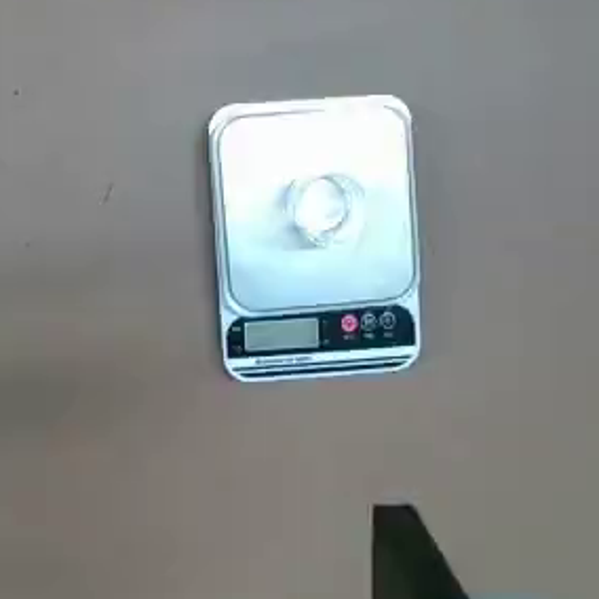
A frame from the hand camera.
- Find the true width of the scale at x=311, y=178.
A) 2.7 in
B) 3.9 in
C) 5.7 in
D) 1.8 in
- C
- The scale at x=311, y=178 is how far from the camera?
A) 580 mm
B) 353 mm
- A
